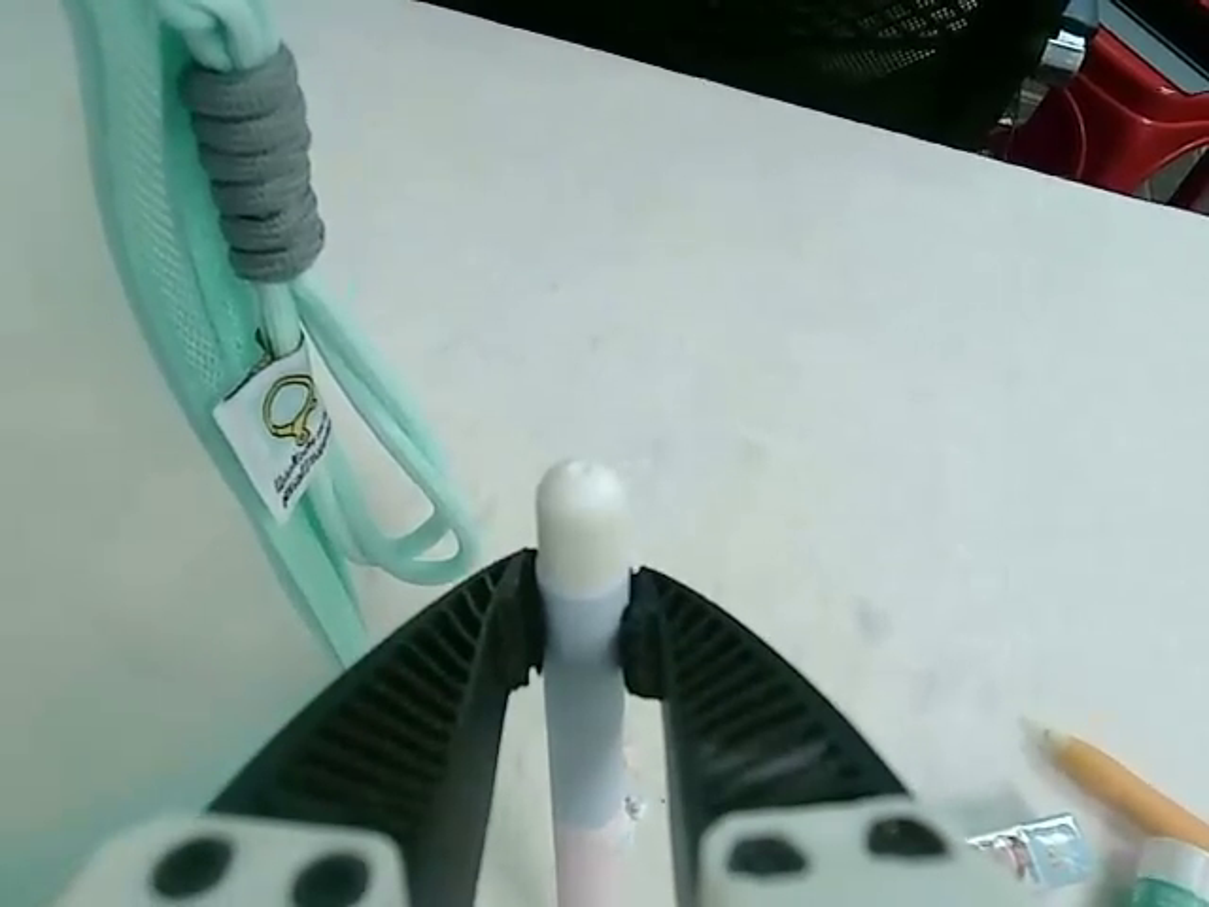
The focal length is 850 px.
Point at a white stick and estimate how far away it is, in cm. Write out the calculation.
Pixel: (586, 562)
Edges: (544, 684), (622, 684)
Size in the image = 622 - 544 = 78 px
Real size ~ 1.2 cm
Depth = focal length * real size / size in the image = 850 * 1.2 / 78 = 13.1 cm
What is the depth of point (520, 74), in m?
0.381
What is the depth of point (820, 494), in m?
0.293
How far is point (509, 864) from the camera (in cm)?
23.7
